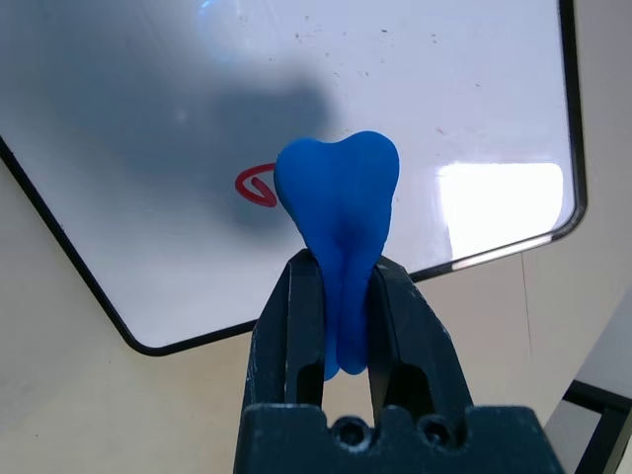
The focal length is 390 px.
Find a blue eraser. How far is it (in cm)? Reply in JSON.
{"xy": [334, 187], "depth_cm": 10.1}
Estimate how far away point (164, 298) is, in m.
0.180
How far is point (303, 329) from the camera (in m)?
0.085
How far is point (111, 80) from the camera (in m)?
0.147
